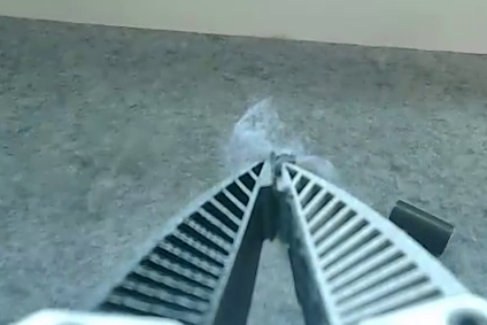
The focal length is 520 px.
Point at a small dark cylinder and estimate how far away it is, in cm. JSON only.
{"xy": [425, 227], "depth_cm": 29.1}
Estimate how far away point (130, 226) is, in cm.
28.3
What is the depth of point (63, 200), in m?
0.293
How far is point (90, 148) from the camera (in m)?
0.332
